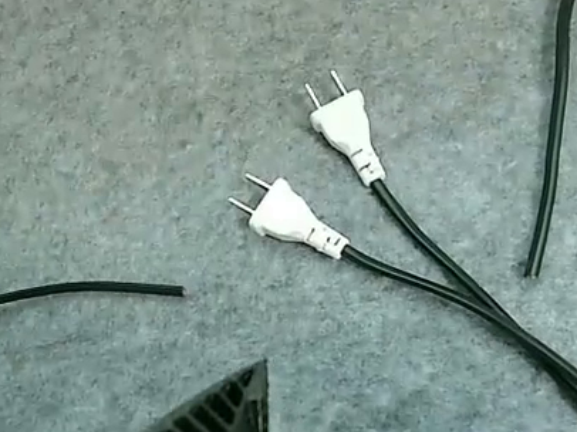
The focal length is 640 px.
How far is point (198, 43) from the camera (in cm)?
30.9
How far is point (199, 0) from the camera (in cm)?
31.8
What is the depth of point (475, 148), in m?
0.262
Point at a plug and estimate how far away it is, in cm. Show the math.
Position in the image: (283, 216)
Edge pixels: (272, 237), (306, 202)
Apparent span = sqrt((306 - 272)^2 + (237 - 202)^2) = 49 px
Actual span ≈ 1.9 cm
Depth = focal length * actual span / apparent span = 640 * 1.9 / 49 = 24.8 cm
